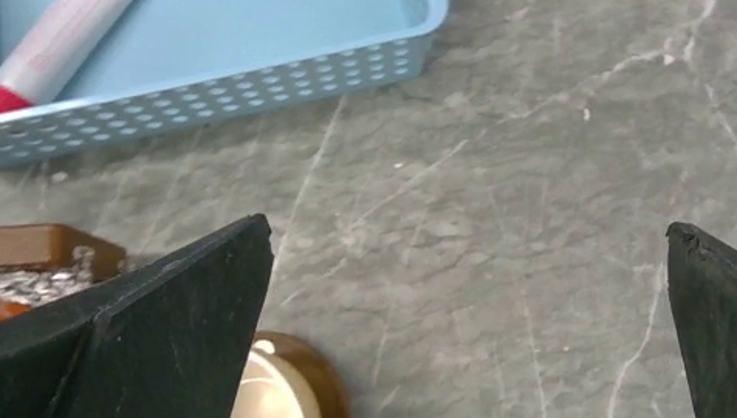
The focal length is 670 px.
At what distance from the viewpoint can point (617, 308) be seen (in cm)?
40.2

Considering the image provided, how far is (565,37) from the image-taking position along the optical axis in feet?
1.45

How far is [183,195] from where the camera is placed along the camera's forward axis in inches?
17.06

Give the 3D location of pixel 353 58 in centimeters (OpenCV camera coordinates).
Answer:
(-0.7, -8.5, 38.0)

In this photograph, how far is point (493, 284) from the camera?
0.41m

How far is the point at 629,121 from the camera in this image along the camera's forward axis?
0.43 meters

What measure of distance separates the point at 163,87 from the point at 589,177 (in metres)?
0.26

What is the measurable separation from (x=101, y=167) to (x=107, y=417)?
1.207 feet

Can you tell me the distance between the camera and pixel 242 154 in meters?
0.44

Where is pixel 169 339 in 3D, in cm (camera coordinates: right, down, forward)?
(-3.0, 2.0, 11.4)

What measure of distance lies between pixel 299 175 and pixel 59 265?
0.14 m

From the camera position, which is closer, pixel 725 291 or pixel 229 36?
pixel 725 291

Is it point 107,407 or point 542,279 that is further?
point 542,279

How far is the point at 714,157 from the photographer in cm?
41.8

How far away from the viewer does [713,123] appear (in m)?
0.42

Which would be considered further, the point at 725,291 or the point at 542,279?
the point at 542,279

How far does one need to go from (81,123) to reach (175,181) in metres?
0.07

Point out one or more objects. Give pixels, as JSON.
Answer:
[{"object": "red cap", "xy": [2, 101]}]
